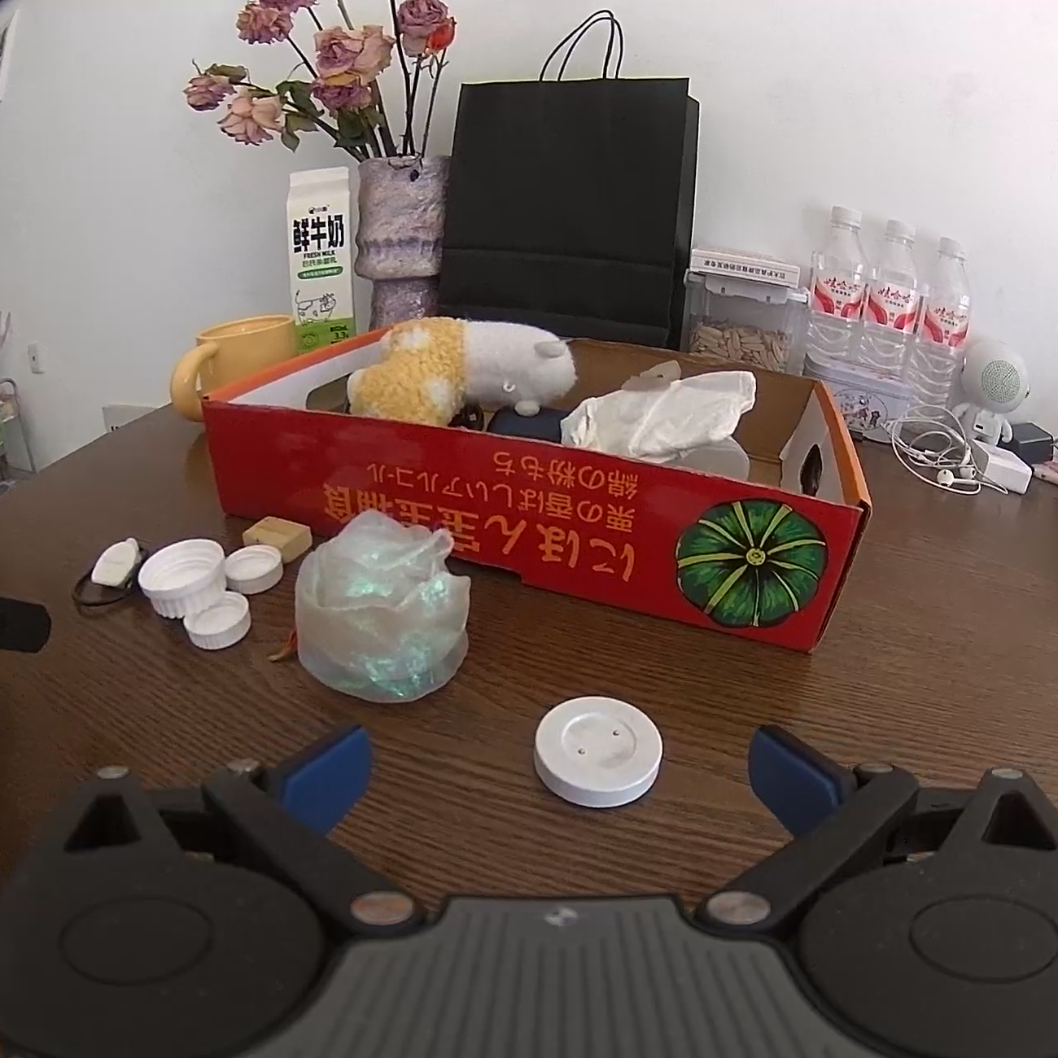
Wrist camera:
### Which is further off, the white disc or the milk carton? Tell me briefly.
The more distant is the milk carton.

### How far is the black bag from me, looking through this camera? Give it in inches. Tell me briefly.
Around 20.1 in.

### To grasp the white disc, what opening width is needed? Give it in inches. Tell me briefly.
I'd put it at 1.6 in.

